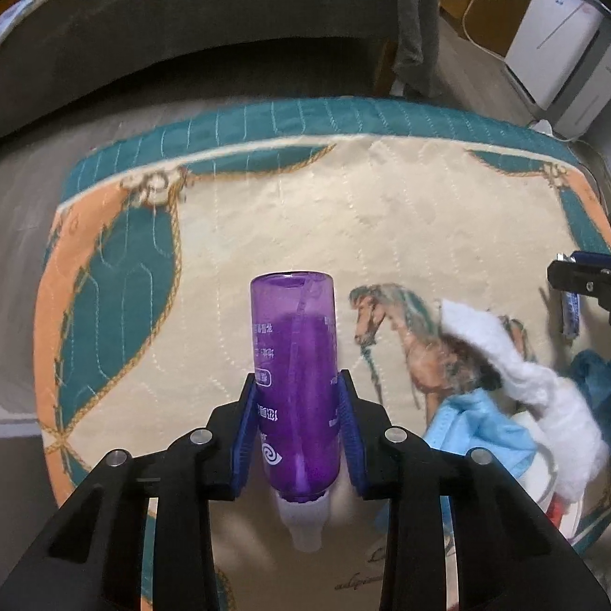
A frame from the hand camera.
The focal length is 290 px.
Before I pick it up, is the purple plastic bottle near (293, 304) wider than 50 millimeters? no
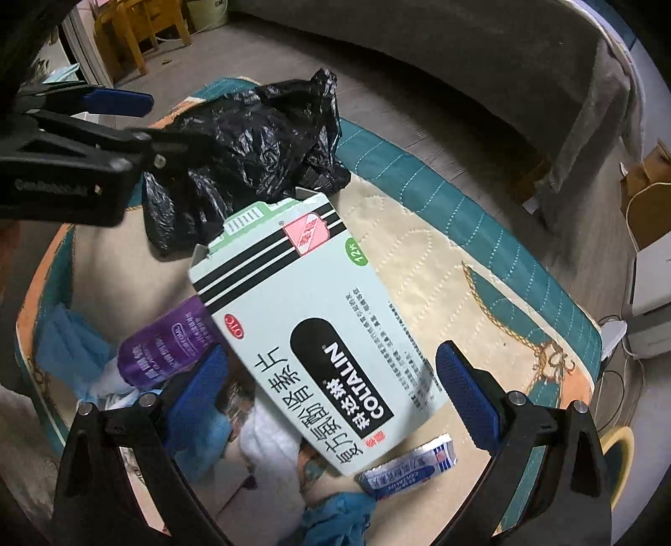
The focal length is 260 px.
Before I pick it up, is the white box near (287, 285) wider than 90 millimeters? no
